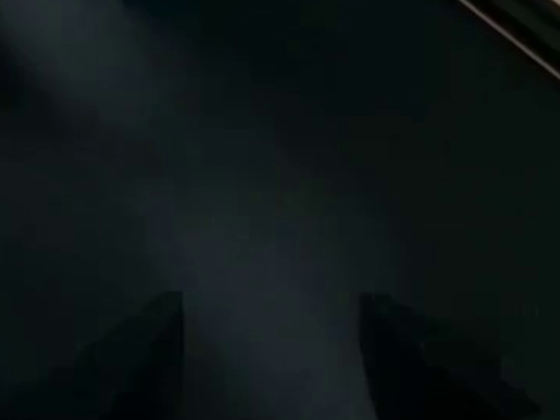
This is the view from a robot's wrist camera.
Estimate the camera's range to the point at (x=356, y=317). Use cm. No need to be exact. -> 31 cm, roughly.
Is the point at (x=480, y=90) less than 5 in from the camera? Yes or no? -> no
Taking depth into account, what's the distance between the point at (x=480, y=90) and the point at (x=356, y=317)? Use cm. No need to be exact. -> 15 cm
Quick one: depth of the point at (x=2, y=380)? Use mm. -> About 374 mm.
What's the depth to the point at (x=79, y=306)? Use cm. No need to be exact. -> Approximately 37 cm.
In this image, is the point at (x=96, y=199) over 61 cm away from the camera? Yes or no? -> no
